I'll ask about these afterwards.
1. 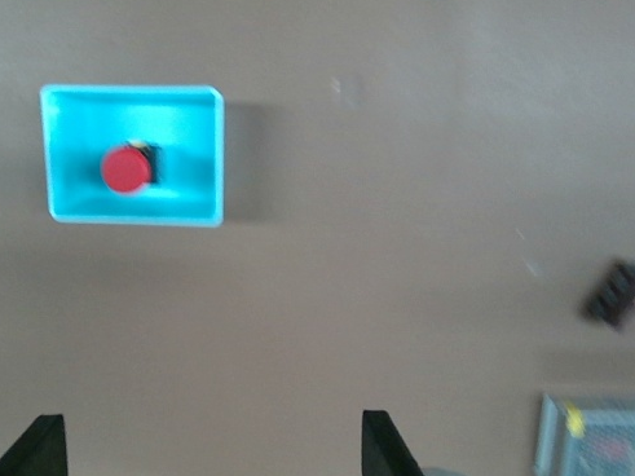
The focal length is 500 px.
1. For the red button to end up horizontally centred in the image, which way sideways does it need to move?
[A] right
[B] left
[A] right
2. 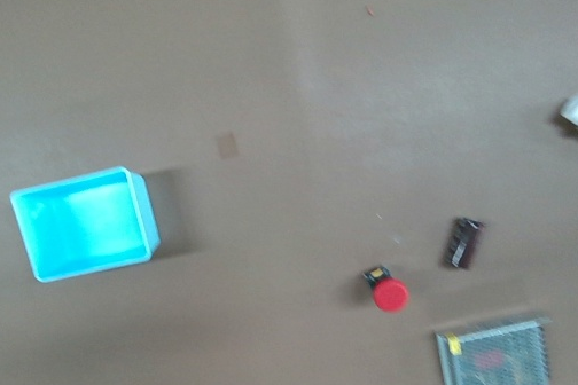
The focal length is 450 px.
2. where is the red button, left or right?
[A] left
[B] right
[B] right
